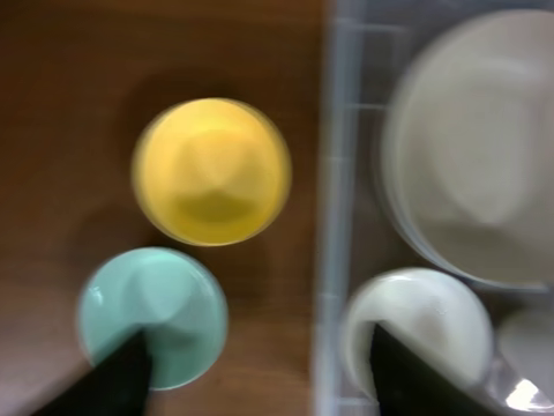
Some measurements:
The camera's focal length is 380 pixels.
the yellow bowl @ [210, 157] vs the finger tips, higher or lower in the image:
higher
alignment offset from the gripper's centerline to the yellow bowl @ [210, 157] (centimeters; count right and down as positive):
-5.0, 3.9
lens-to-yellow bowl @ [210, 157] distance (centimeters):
34.9
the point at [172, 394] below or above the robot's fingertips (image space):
below
